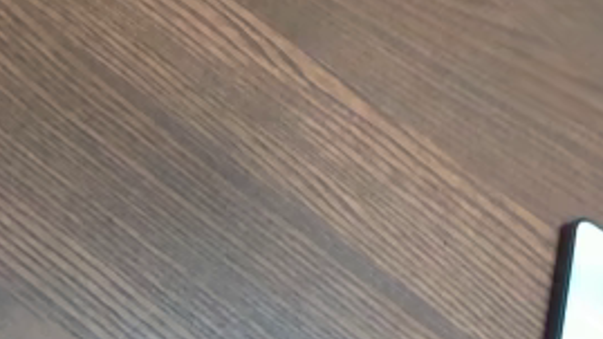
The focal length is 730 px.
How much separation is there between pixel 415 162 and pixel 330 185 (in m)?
0.05

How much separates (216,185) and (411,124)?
104 mm

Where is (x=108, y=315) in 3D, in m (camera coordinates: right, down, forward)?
(-0.061, 0.045, 0.228)

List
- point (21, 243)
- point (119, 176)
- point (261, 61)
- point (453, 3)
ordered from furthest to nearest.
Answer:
point (453, 3) > point (261, 61) > point (119, 176) > point (21, 243)

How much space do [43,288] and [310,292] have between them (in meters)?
0.09

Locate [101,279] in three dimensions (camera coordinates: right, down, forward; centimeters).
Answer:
(-6.4, 3.5, 23.3)

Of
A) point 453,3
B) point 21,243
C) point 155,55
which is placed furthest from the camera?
point 453,3

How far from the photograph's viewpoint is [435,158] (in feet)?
1.07

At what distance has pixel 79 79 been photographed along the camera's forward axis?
0.26 metres

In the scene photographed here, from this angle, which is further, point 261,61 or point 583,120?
point 583,120

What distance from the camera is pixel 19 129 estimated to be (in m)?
0.24

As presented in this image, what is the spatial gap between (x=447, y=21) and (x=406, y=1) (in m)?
0.02

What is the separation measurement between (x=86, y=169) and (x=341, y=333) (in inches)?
4.17

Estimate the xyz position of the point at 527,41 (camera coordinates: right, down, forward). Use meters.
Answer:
(0.121, -0.070, 0.402)

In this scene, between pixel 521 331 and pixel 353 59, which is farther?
pixel 353 59

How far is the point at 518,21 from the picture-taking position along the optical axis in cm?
40.7

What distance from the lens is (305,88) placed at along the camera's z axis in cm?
31.2

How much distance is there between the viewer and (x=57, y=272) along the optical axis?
227 millimetres

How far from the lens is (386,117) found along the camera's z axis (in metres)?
0.33

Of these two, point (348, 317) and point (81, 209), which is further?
point (348, 317)

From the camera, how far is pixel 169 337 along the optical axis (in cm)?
23.4

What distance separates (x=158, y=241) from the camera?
248 mm

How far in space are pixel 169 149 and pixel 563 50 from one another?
250 mm
